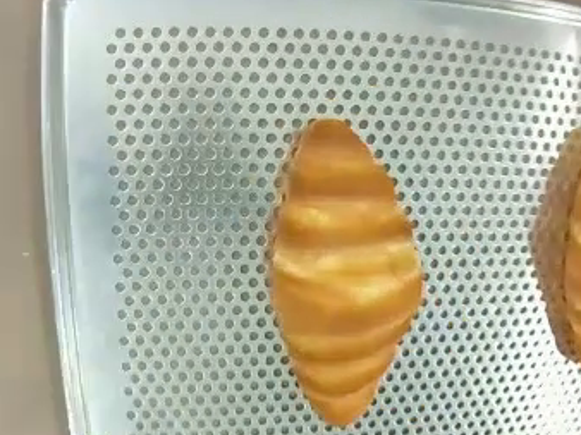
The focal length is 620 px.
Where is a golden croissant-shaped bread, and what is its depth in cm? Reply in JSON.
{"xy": [344, 258], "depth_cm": 26.0}
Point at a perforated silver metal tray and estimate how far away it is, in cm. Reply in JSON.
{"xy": [184, 76], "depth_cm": 27.3}
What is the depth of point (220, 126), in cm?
27.9
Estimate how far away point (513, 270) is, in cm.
32.6
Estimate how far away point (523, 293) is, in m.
0.331
